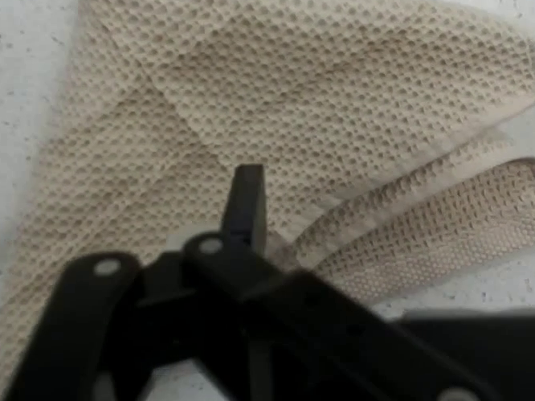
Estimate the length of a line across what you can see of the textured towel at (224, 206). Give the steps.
Actual span: about 23.0 cm
Edges: (33, 182), (525, 245)
Apparent span = sqrt((525 - 33)^2 + (245 - 182)^2) = 496 px
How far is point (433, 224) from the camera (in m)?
0.28
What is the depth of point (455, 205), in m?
0.28
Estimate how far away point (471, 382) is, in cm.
7.2
